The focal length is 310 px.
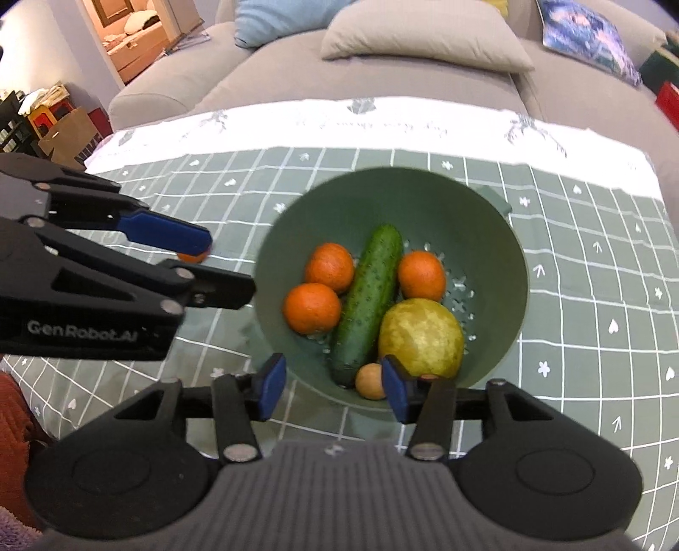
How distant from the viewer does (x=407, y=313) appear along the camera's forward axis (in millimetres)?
217

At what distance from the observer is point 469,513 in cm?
3.8

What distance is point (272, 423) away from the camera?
0.248 metres

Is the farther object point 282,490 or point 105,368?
point 105,368

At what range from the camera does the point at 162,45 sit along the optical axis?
245.1 cm

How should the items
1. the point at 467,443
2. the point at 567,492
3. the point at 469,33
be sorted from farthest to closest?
1. the point at 469,33
2. the point at 467,443
3. the point at 567,492

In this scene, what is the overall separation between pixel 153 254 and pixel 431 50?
617mm

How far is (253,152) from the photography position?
438mm

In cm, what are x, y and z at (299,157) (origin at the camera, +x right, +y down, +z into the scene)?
(-4.8, -17.7, 41.1)

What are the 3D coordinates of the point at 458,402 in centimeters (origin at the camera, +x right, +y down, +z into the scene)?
(3.6, 3.4, 8.4)

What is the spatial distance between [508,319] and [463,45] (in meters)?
0.572

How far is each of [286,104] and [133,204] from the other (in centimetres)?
46.5

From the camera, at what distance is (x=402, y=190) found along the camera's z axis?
26.9 cm

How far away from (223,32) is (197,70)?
11.21 inches

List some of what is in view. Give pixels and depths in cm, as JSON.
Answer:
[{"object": "small brown fruit", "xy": [370, 380], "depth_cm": 21.1}, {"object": "green colander bowl", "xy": [467, 211], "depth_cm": 24.8}, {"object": "cucumber", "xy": [369, 292], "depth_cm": 25.2}, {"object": "yellow-green pear", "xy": [419, 338], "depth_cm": 20.2}]

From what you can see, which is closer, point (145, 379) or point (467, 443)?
point (467, 443)

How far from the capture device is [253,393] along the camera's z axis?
9.2cm

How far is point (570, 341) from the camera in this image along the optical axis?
23.4 cm
